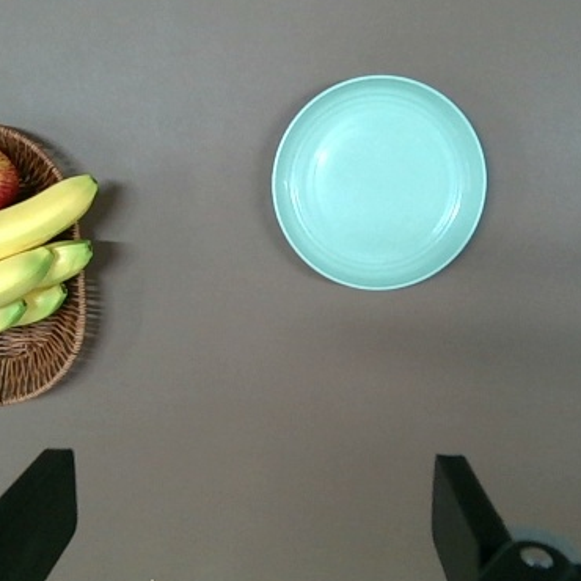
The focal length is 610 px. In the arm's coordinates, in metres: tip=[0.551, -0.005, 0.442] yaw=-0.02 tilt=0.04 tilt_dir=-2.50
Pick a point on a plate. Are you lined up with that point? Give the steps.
Plate: at (321, 223)
Going straight down, the gripper lands at: (298, 271)
Offset right in the image ~ 0.022 m
Offset up in the image ~ 0.047 m
Image right, in the arm's axes = (cos(yaw), sin(yaw)) = (cos(-0.02), sin(-0.02)) = (1.000, -0.020)
Image up, in the arm's axes = (-sin(yaw), cos(yaw)) = (0.020, 1.000)
Move = offset right * image right + offset up * image up = 0.022 * (1.000, -0.020) + 0.047 * (0.020, 1.000) = (0.023, 0.047) m
Target = tip + move = (0.551, -0.005) + (0.023, 0.047) = (0.574, 0.042) m
Distance to move = sqrt(0.023**2 + 0.047**2) = 0.052 m
Lined up (within 0.02 m)? 0.052 >= 0.02, so no
